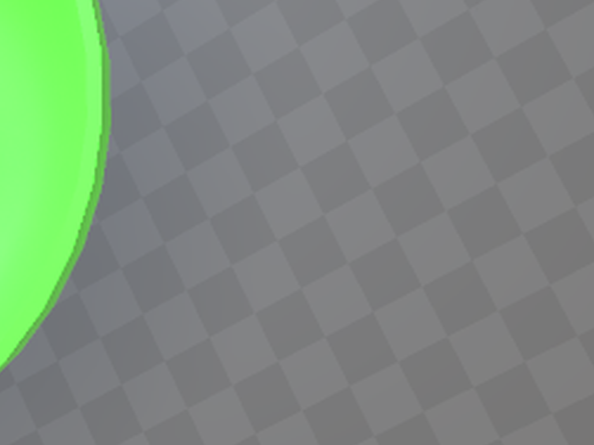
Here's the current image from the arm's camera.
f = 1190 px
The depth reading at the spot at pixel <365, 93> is 9.8 inches.
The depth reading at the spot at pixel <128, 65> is 10.3 inches.
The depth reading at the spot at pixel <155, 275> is 10.1 inches.
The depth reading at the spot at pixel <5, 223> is 10.3 inches.
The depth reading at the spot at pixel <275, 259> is 9.9 inches.
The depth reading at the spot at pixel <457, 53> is 9.6 inches.
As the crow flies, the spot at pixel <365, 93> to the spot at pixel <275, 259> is 1.5 inches.
